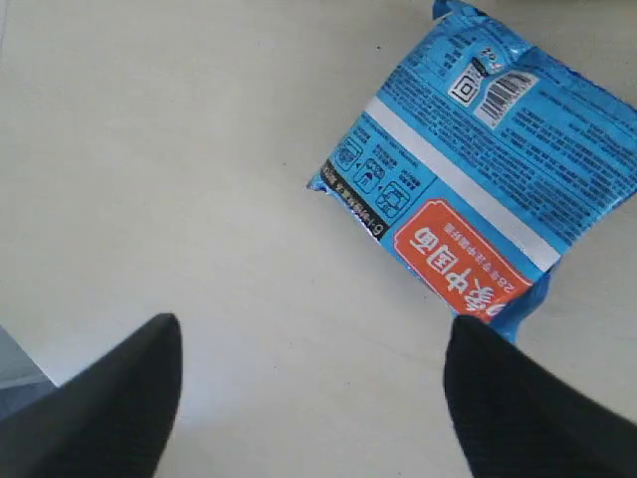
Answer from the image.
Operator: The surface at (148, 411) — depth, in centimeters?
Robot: I'd say 10 cm.
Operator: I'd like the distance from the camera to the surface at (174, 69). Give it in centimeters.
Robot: About 49 cm from the camera.
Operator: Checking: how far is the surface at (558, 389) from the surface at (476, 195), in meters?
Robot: I get 0.18 m.
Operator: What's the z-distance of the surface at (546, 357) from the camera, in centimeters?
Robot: Maybe 27 cm.
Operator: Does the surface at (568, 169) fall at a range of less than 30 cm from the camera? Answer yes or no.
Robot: Yes
